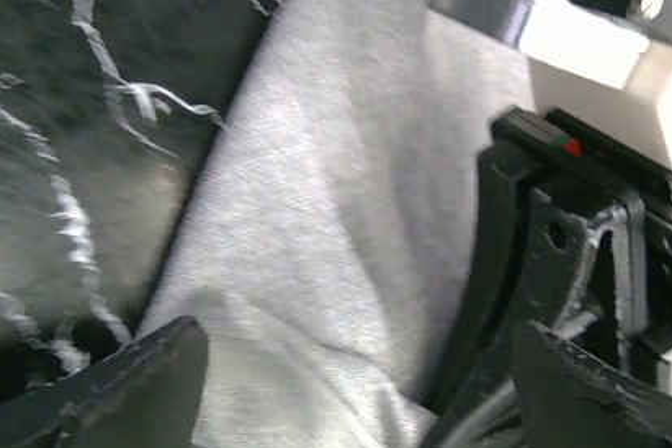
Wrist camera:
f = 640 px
> sideways move needed to align with the cloth near (319, 264)? Reply in plain English.
The side offset from the fingertips to the cloth near (319, 264) works out to 12 mm left.
> how much further forward from the jaw tips to the cloth near (319, 264)
Reply in plain English.
The forward distance from the fingertips along the gripper's axis to the cloth near (319, 264) is 39 mm.
